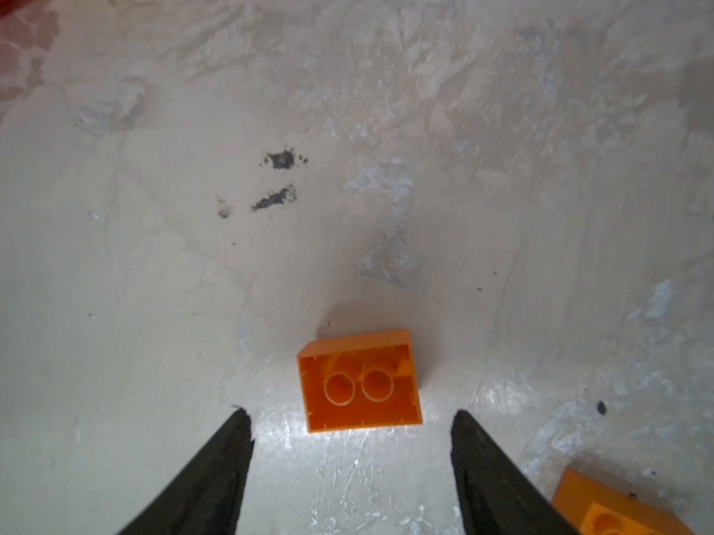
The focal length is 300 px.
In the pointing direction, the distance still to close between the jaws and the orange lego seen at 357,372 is 1.4 in.
